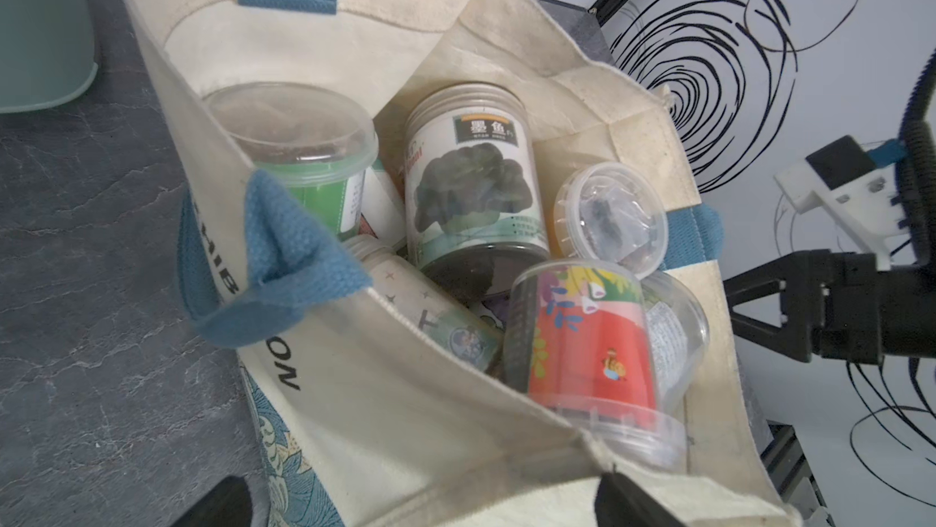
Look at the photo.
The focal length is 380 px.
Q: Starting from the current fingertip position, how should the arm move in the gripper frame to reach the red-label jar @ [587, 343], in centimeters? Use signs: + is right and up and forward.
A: +6, +1, +5
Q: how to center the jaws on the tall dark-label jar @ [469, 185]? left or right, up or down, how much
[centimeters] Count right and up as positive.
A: +3, +3
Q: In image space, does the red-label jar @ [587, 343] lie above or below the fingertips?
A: above
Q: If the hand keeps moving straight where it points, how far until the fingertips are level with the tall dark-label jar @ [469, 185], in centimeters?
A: 15
